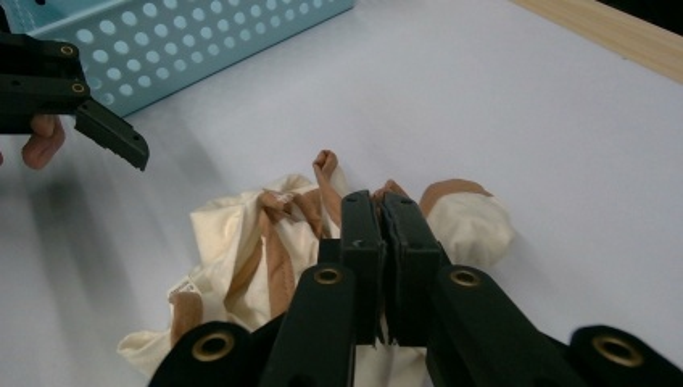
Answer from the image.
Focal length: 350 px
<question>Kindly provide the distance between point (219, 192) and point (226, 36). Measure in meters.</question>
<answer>Roughly 0.14m in a straight line.</answer>
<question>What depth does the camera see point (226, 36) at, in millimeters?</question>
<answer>Somewhere near 294mm.</answer>
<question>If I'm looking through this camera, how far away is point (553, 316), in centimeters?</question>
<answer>Its depth is about 18cm.</answer>
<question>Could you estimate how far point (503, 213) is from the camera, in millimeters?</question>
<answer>178mm or so.</answer>
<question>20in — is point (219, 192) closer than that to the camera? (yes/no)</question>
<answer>Yes.</answer>
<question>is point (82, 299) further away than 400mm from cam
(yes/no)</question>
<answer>No.</answer>
